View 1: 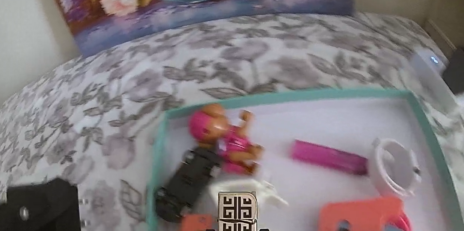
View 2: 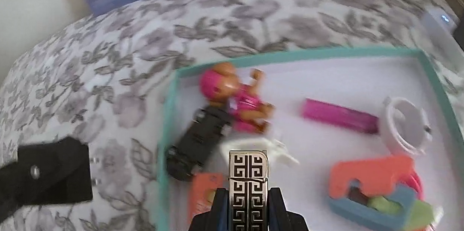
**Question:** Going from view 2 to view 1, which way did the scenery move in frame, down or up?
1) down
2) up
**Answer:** 1) down

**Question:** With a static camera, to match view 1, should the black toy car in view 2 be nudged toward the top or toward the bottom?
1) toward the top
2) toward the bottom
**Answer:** 2) toward the bottom

